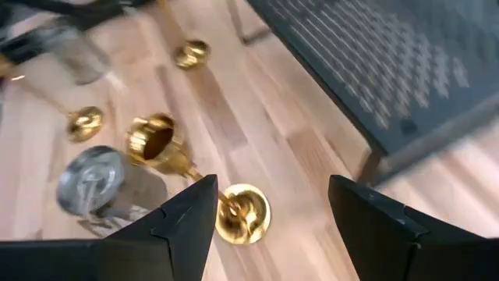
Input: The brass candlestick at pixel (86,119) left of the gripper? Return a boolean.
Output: True
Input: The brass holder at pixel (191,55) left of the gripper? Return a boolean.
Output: True
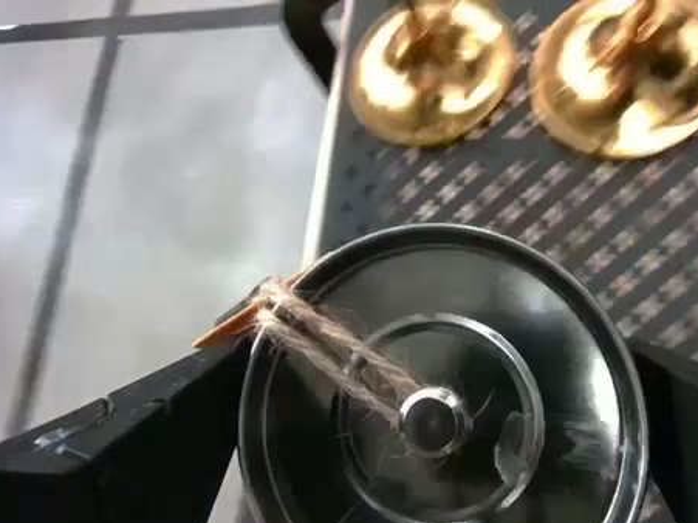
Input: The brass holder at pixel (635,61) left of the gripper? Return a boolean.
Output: False
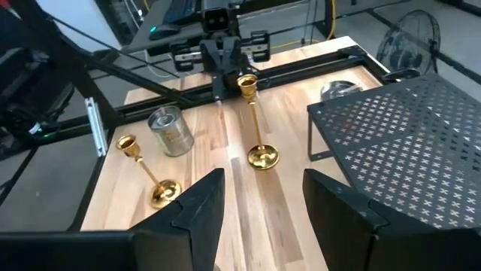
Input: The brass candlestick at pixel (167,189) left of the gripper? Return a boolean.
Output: True
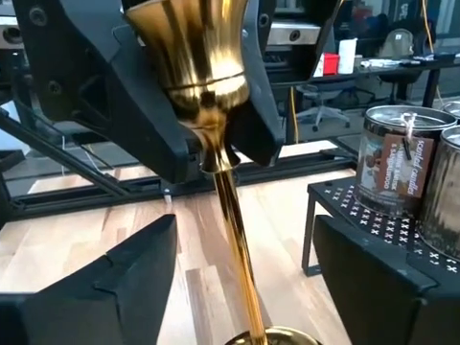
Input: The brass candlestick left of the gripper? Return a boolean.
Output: True
